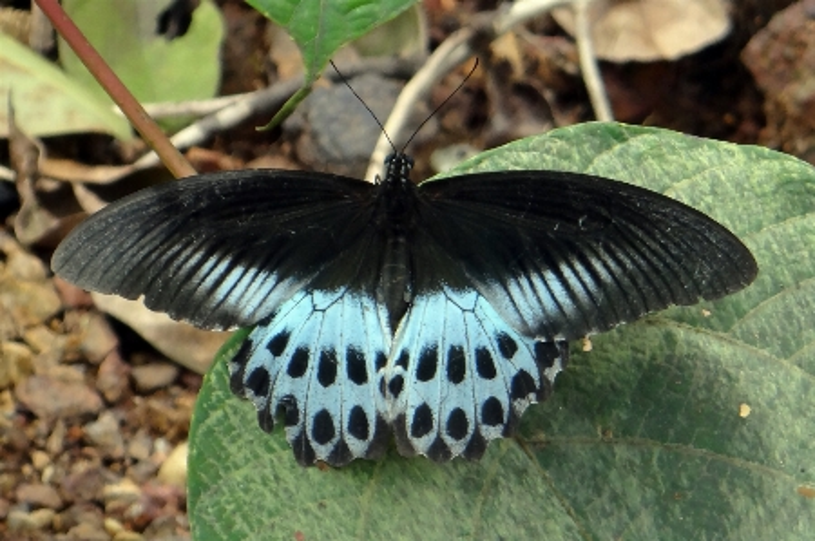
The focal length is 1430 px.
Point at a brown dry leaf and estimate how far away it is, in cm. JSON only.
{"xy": [165, 332], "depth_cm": 30.1}
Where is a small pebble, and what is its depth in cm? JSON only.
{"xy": [57, 397], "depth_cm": 30.3}
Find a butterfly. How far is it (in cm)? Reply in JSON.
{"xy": [401, 288], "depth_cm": 24.8}
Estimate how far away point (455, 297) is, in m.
0.248
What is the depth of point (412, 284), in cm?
25.0
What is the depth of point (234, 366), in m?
0.237
